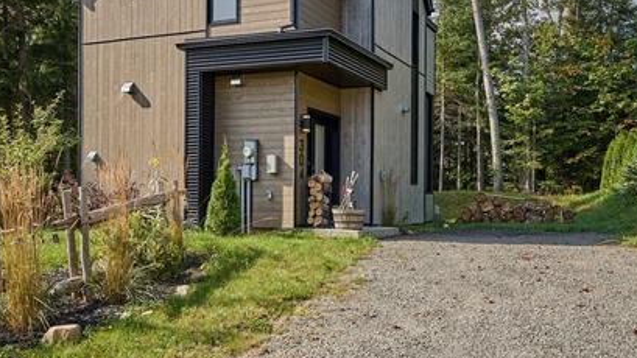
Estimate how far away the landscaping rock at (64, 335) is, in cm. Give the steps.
Endpoints: (41, 338), (82, 332)
Physical size ≈ 33.7 cm
Size in the image = √((82 - 41)² + (338 - 332)²) = 41 px
Focal length ≈ 590 px
Distance from the camera = focal length × physical size / size in the image = 590 × 33.7 / 41 = 485.0 cm
